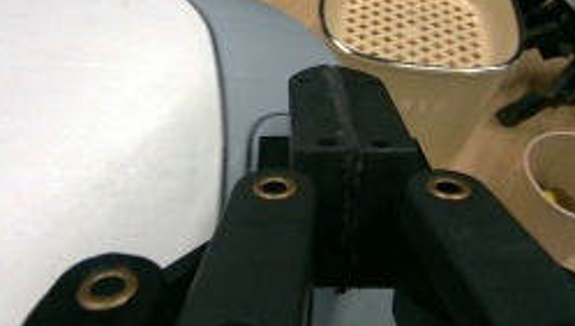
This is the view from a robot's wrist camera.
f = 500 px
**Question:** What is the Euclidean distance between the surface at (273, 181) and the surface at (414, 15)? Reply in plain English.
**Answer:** The surface at (414, 15) lies at a distance from the surface at (273, 181) of about 347 mm.

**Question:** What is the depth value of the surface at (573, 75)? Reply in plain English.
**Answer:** The distance between the lens and the surface at (573, 75) is 418 mm.

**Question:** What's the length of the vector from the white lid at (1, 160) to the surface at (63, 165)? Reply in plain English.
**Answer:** The 3D distance between the white lid at (1, 160) and the surface at (63, 165) comes to 13 mm.

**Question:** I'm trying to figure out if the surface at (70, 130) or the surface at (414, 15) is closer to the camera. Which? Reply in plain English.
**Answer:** Comparing how far the surface at (70, 130) and the surface at (414, 15) are from the camera, the nearer is the surface at (70, 130).

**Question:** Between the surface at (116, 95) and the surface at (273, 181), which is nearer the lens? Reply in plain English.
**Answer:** In the comparison between the surface at (273, 181) and the surface at (116, 95), the closer to the camera is the surface at (273, 181).

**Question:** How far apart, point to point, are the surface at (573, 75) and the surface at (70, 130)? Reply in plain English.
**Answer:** The surface at (573, 75) and the surface at (70, 130) sit about 429 mm from each other.

